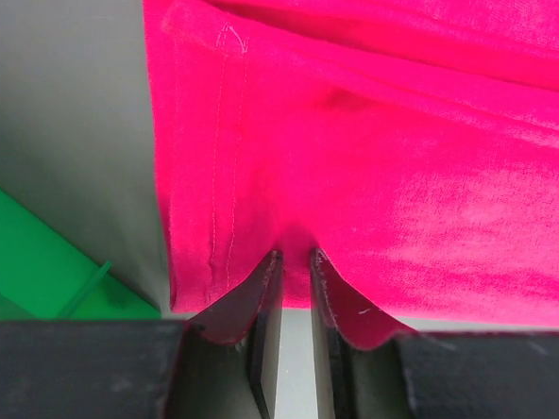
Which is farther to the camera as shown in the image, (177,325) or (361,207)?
(361,207)

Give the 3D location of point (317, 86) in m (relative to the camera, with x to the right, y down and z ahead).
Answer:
(0.013, -0.041, 0.124)

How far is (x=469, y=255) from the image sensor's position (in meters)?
0.146

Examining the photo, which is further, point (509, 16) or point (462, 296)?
point (462, 296)

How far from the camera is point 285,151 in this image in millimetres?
133

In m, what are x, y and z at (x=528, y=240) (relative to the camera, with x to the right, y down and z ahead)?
(0.100, 0.012, 0.143)

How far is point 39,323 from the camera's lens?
0.036m

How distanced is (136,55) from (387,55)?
0.083m

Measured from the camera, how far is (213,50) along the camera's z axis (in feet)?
0.386

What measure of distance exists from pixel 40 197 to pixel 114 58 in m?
0.062

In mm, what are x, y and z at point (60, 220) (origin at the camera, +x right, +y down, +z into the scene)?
(-85, 4, 146)

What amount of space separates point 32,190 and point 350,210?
121 mm

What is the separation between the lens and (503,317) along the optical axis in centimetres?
15.6

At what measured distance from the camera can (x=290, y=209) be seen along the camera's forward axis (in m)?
0.142

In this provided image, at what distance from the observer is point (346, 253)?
14.8 centimetres

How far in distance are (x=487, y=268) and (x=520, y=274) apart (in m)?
0.014

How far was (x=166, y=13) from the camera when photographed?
0.115 meters

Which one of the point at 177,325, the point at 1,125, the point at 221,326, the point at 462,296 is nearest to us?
the point at 177,325

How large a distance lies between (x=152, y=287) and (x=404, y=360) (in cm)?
14.2

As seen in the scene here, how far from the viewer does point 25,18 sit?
0.392 feet

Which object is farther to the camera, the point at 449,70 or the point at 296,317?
the point at 296,317

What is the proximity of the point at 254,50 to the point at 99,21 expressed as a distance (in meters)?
0.051

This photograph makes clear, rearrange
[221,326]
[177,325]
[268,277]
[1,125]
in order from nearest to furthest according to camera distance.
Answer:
[177,325]
[221,326]
[268,277]
[1,125]
